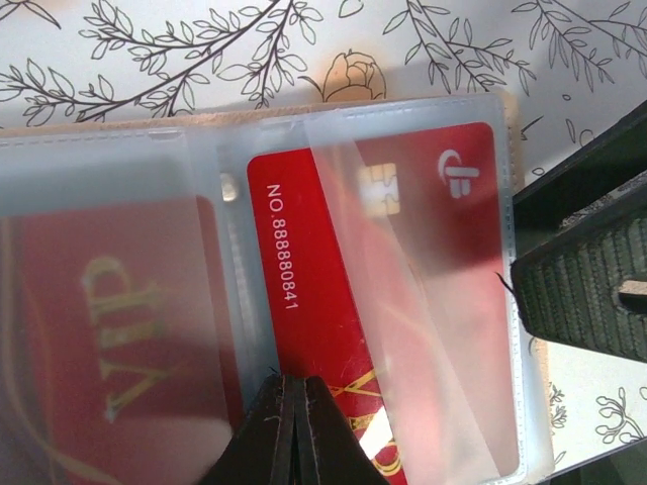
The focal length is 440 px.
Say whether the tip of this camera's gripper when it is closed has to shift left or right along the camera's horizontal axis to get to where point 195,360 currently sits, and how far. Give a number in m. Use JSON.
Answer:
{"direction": "left", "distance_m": 0.020}

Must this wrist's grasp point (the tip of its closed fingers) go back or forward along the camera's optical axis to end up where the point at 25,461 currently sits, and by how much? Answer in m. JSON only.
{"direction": "back", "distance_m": 0.021}

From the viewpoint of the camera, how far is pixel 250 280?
0.296 ft

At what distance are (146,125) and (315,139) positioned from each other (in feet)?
0.115

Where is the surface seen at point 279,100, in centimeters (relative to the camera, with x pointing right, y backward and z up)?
(-1.0, -9.7, 3.2)

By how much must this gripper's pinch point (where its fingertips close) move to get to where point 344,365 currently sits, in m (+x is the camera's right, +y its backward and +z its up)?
(0.010, -0.002, 0.007)

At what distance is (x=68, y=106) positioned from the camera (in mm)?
82

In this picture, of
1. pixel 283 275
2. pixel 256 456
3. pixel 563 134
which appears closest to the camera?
pixel 256 456

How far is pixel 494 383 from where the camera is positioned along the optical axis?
111 millimetres

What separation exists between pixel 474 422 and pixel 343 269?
0.052 metres

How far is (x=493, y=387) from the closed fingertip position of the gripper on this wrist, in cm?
5.0

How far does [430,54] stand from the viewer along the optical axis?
11.0cm

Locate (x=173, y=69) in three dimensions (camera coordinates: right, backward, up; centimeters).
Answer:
(-3.1, -8.9, 3.6)

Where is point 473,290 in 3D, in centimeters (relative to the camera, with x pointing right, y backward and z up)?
(3.5, -10.6, -1.1)

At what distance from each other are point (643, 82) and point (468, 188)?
7.9 centimetres

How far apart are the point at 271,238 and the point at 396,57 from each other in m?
0.055

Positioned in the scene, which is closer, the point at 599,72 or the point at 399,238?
the point at 399,238

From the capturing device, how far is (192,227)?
85mm

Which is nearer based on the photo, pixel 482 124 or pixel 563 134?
pixel 482 124

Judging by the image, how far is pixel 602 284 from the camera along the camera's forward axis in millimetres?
77

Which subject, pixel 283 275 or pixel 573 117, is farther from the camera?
pixel 573 117

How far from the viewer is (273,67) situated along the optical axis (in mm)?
96

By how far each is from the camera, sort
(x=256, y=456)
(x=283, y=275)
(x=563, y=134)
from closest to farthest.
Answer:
(x=256, y=456) → (x=283, y=275) → (x=563, y=134)

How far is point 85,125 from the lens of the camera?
0.083 meters

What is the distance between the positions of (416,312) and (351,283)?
0.018m

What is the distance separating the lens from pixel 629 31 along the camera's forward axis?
133 millimetres

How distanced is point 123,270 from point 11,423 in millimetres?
33
